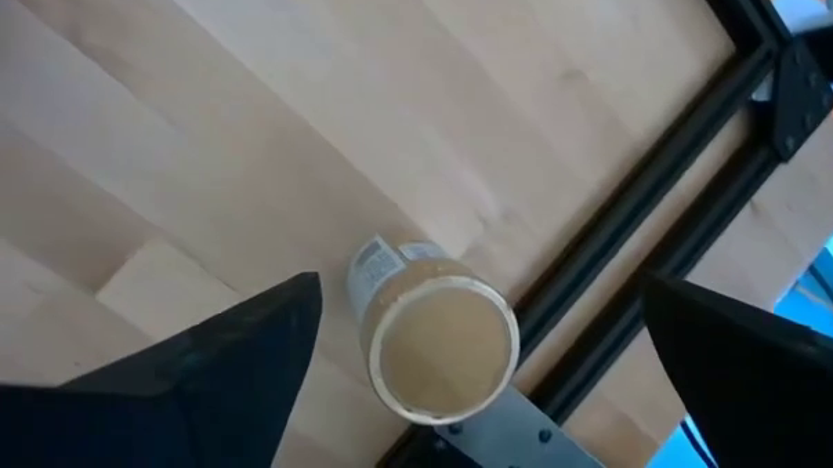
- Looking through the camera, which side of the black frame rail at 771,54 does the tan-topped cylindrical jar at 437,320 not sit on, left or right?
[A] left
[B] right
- B
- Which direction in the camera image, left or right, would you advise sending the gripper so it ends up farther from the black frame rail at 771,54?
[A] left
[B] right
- A
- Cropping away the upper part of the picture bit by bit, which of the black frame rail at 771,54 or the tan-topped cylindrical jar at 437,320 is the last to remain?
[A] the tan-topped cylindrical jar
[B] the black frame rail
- A
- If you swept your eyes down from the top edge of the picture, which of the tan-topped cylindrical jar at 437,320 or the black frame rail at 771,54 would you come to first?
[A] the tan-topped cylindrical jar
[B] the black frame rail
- B
